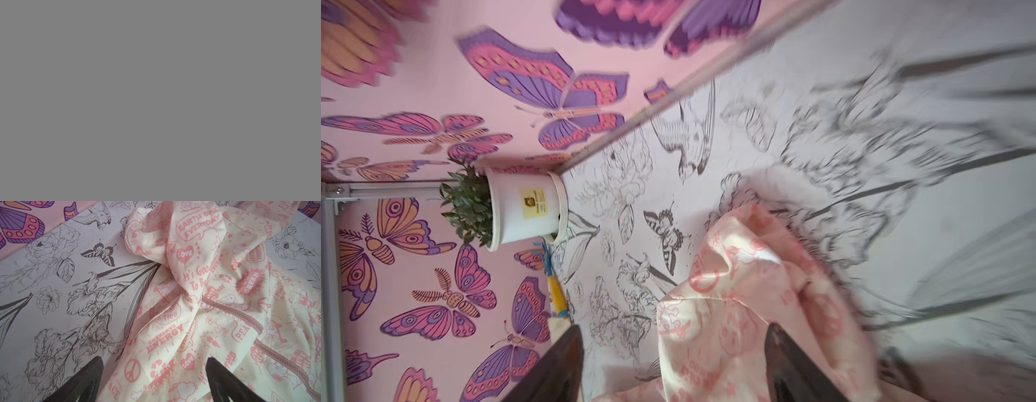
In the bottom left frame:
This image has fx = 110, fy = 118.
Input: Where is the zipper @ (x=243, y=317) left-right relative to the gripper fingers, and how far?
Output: right 17.4 cm
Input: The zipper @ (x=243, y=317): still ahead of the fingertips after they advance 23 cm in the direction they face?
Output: no
